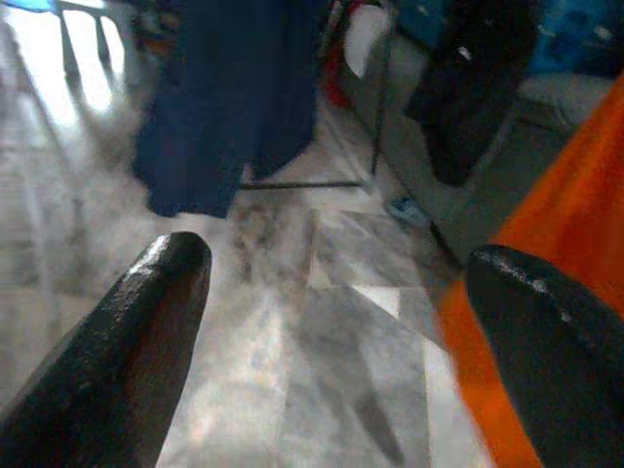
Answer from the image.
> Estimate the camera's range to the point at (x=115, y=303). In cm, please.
about 6.8cm
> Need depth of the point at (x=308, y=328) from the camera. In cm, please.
about 91.6cm
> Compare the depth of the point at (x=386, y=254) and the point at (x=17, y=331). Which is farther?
the point at (x=386, y=254)
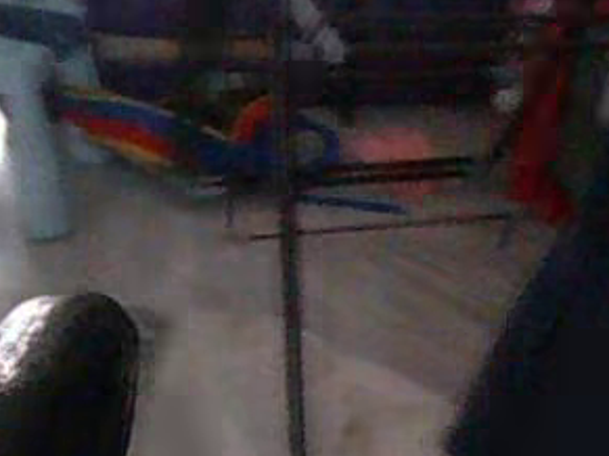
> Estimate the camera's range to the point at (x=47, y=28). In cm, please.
about 129.4cm
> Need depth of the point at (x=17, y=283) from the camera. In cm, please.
about 123.3cm
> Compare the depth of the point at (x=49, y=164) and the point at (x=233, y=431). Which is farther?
the point at (x=49, y=164)
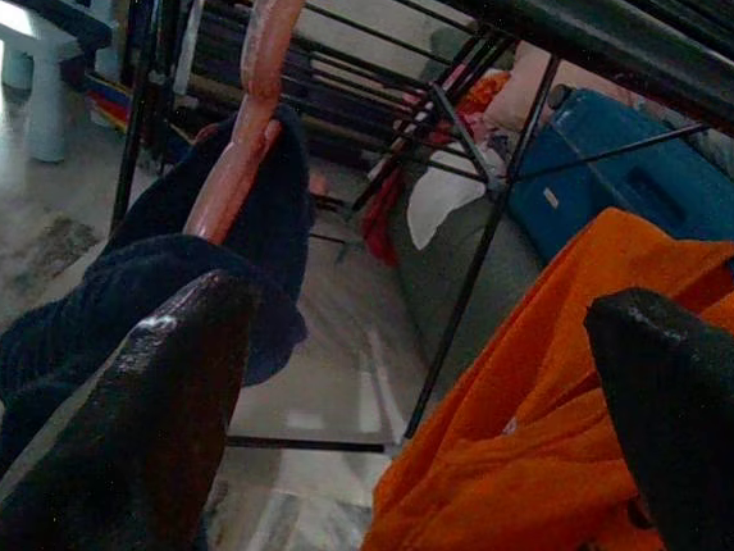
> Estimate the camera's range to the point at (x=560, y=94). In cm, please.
about 94.1cm
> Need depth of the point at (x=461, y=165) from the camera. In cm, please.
about 97.0cm
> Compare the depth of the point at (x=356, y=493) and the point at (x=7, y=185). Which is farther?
the point at (x=7, y=185)
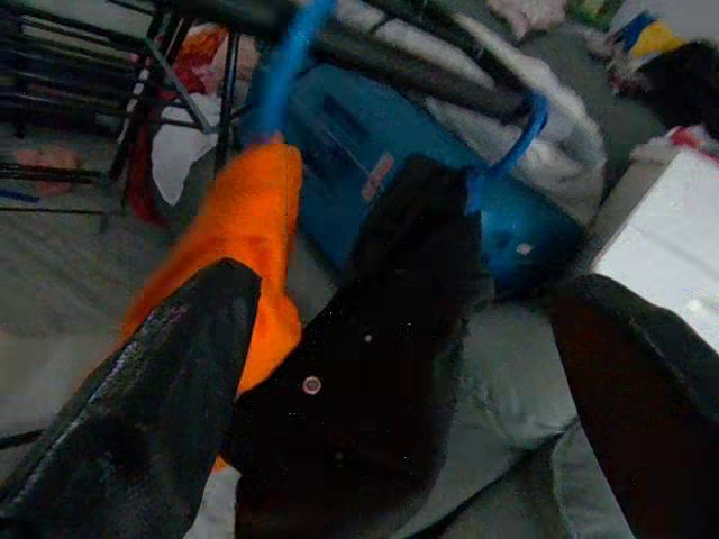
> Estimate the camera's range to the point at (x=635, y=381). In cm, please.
about 7.4cm
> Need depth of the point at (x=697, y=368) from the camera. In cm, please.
about 6.5cm
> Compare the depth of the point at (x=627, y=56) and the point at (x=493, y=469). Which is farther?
the point at (x=627, y=56)
